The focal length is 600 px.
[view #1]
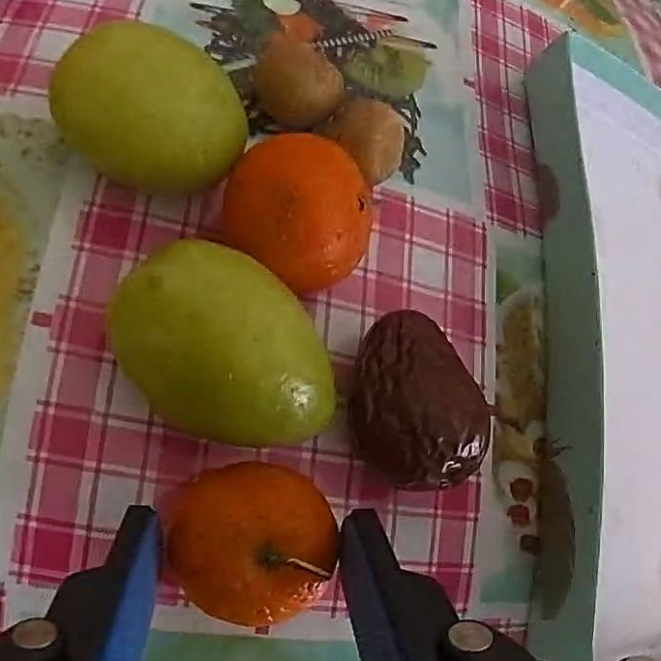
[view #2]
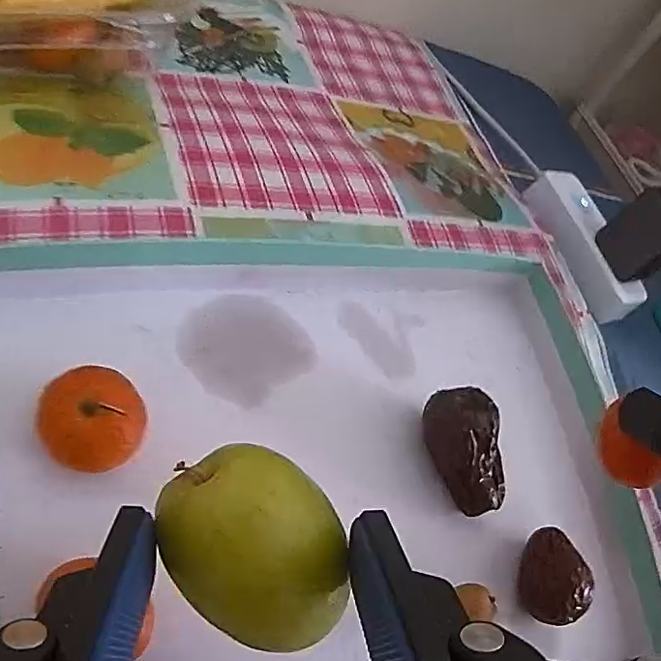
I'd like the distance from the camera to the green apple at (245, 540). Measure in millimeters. It's about 104 millimetres away.
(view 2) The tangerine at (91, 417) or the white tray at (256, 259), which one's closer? The tangerine.
